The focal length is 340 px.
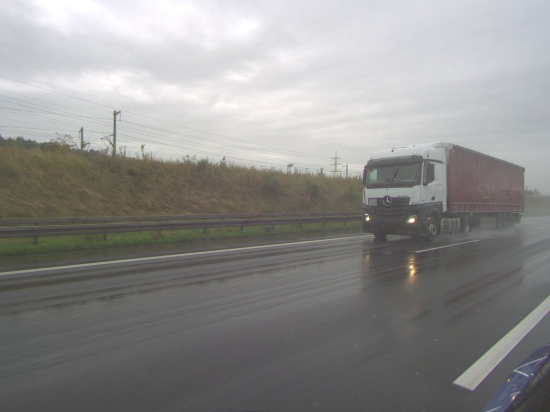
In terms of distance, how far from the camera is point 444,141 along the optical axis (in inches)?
577

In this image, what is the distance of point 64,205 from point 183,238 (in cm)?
547

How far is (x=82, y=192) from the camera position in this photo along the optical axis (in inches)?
588

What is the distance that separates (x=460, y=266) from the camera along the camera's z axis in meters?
8.10

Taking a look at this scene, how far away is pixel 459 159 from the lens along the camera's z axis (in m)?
15.4

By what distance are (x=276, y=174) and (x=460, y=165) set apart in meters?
15.2

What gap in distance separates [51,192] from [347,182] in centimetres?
2562

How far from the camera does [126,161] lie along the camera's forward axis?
19.4 metres

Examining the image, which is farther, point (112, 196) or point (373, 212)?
point (112, 196)

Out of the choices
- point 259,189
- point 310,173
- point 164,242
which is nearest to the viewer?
point 164,242

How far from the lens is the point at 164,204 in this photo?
55.8 feet

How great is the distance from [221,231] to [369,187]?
21.3 ft

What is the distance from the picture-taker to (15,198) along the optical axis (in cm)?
1265

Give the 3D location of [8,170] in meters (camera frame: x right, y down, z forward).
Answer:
(-11.48, -1.46, 13.88)

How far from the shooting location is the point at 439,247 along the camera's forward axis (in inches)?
459

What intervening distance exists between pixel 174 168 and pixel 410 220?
14.1 meters

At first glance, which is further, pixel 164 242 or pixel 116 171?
pixel 116 171

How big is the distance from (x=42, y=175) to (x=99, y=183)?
2.43 m

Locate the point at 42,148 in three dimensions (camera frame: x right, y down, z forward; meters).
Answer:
(-12.55, -3.00, 17.57)

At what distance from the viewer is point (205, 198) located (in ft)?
63.3

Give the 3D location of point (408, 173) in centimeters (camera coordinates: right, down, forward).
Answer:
(584, -136, 1541)

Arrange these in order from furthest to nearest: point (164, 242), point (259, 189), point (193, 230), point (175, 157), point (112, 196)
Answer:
point (259, 189), point (175, 157), point (112, 196), point (193, 230), point (164, 242)

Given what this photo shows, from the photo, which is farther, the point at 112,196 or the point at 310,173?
the point at 310,173
